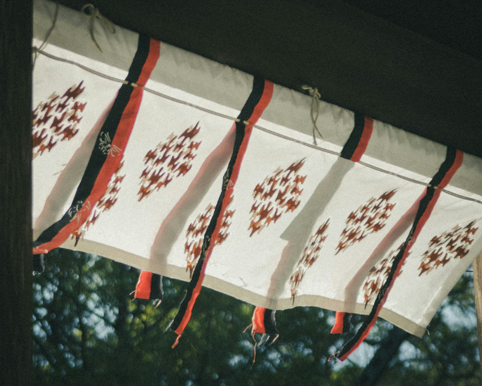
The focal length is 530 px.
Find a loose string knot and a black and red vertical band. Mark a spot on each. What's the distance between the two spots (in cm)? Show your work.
Loose string knot: at (314, 109), depth ≈ 194.1 cm
Black and red vertical band: at (226, 190), depth ≈ 194.7 cm
Difference in the image plane ≈ 43.9 cm
Depth difference = 194.7 - 194.1 = 0.6 cm
Straight-line distance = sqrt(difference in the image plane^2 + depth difference^2) = sqrt(43.9^2 + 0.6^2) = 43.9 cm
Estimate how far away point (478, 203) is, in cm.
235.1
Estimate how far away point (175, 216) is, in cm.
209.7
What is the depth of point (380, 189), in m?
2.245
